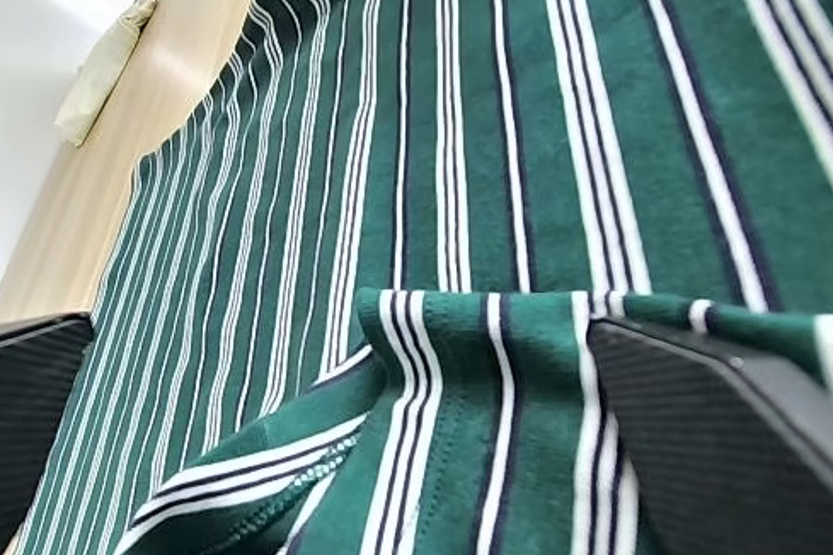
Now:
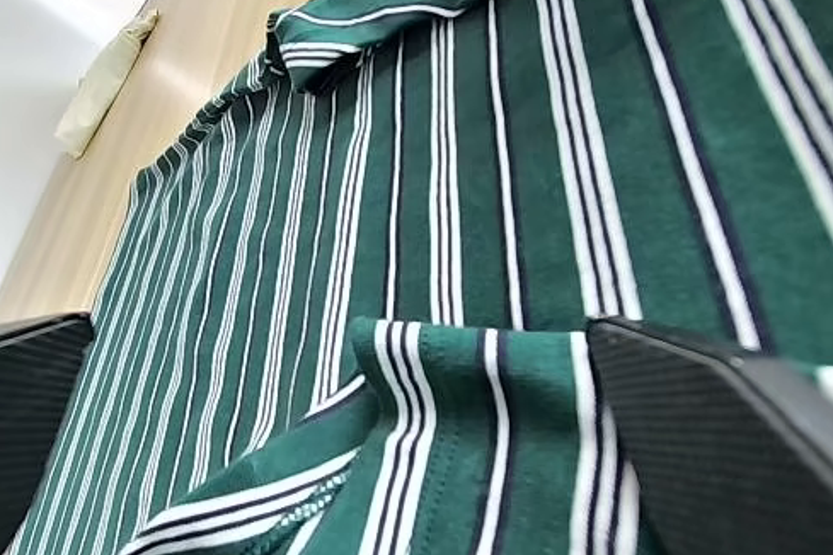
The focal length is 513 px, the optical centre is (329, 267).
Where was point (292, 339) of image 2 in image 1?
[300, 311]
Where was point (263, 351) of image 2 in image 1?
[271, 324]
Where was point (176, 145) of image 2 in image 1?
[180, 128]
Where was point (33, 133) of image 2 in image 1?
[32, 123]
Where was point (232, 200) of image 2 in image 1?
[237, 180]
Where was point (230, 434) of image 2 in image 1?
[241, 415]
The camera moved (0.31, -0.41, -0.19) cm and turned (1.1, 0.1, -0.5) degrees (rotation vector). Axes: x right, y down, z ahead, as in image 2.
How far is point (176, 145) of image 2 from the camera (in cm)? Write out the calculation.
Match in image 1: (180, 128)
Lens distortion: small
Corrected for the turn = (180, 128) rotated by (-1.1, -0.1, 0.5) degrees = (181, 137)
Parallax in y = 137 - 145 = -8 px, too small to triangulate
Depth ≈ 37.8 cm
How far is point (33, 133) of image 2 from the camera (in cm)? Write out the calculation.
Match in image 1: (32, 123)
Lens distortion: small
Corrected for the turn = (32, 123) rotated by (-1.1, -0.1, 0.5) degrees = (34, 131)
Parallax in y = 131 - 133 = -2 px, too small to triangulate
Depth ≈ 80.6 cm
